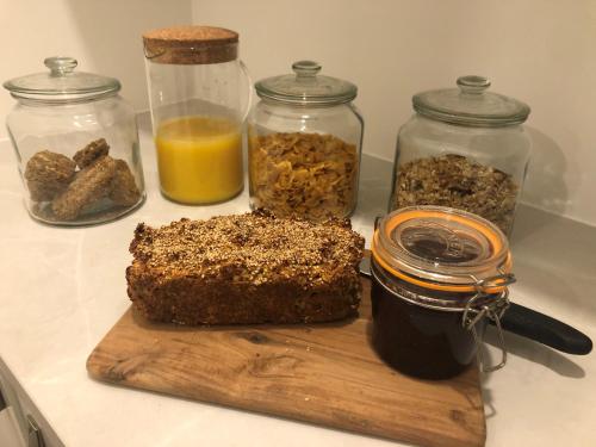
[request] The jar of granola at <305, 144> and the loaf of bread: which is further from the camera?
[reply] the jar of granola
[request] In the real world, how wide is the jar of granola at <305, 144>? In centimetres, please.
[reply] 11.9cm
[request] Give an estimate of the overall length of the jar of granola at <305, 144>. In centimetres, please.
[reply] 16.7cm
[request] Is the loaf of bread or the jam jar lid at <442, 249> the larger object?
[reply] the loaf of bread
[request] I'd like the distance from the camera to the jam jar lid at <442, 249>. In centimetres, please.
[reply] 58.8cm
